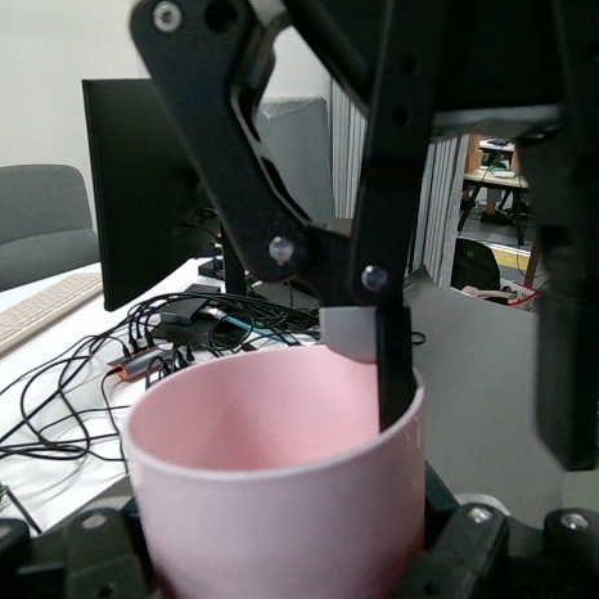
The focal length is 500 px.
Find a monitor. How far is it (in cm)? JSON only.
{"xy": [157, 223], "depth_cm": 81.3}
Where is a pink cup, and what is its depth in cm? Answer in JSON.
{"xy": [274, 492], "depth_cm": 8.9}
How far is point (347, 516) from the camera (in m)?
0.095
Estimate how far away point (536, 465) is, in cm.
67.4
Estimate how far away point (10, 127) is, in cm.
202.6
